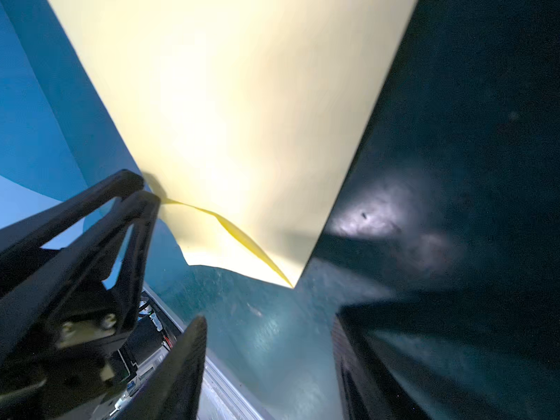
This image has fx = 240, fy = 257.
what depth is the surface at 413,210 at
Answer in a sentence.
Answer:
That's 6 cm.
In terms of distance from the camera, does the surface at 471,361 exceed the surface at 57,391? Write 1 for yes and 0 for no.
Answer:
0
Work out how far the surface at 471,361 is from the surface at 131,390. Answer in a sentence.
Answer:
They're about 50 cm apart.
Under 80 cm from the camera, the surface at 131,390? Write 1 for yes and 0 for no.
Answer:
1
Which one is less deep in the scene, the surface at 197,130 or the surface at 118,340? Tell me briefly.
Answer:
the surface at 197,130
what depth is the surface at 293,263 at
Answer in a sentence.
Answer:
It's about 10 cm away.
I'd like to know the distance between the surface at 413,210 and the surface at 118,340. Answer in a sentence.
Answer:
The distance is about 16 cm.
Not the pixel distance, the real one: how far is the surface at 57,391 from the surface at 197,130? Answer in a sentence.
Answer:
I'd say 13 cm.
